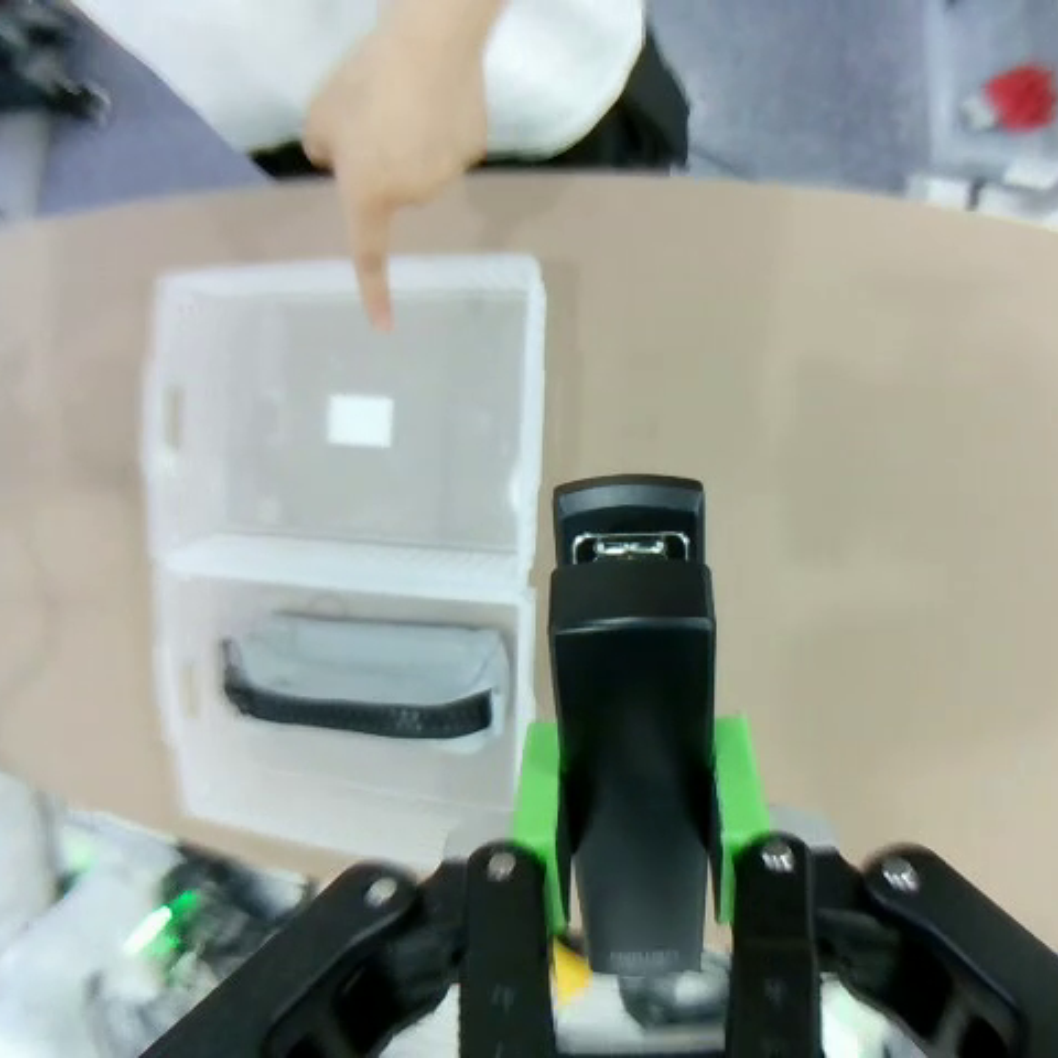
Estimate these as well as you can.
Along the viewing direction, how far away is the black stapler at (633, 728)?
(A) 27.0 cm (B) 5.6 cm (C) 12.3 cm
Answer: C
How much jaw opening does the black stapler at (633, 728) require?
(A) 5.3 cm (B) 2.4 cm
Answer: B
